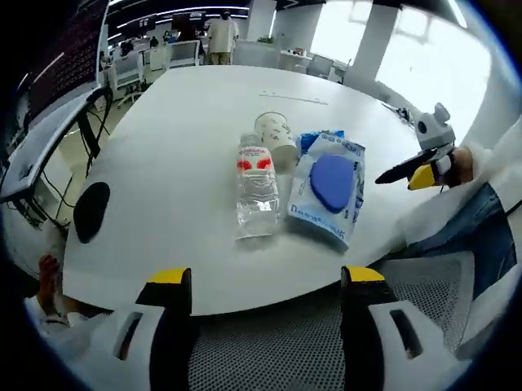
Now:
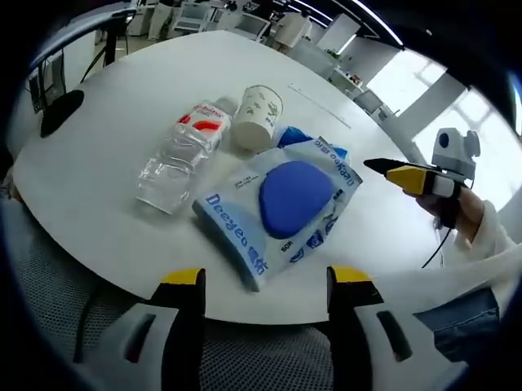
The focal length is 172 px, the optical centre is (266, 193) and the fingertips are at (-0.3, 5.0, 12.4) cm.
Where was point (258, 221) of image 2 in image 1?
[323, 208]
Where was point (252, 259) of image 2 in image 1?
[335, 232]
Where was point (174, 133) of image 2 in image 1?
[244, 178]
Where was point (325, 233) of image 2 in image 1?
[361, 194]
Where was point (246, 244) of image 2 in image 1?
[327, 225]
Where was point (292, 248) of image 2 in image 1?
[349, 213]
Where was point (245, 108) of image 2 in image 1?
[268, 136]
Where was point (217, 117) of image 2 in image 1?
[263, 153]
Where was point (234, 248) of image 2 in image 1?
[325, 230]
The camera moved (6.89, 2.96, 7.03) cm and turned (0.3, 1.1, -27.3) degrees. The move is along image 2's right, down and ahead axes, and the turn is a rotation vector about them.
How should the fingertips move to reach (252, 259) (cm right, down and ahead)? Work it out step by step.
Same point in image 1: (335, 232)
Lens distortion: too large to triangulate
Depth ≈ 15.1 cm
Right of the camera ≈ -1.3 cm
Down from the camera ≈ 6.1 cm
From the fingertips = (right, down, depth) - fingertips = (-1.3, 6.1, 15.1) - (-0.3, 5.0, 12.4) = (-1.0, 1.1, 2.7) cm
Would the fingertips close on that exact spot? no
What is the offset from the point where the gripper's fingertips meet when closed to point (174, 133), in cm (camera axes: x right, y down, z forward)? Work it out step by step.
Same point in image 1: (244, 178)
Lens distortion: too large to triangulate
Depth ≈ 13.4 cm
Right of the camera ≈ -8.4 cm
Down from the camera ≈ -5.5 cm
From the fingertips = (right, down, depth) - fingertips = (-8.4, -5.5, 13.4) - (-0.3, 5.0, 12.4) = (-8.1, -10.5, 1.0) cm
Would the fingertips close on that exact spot? no
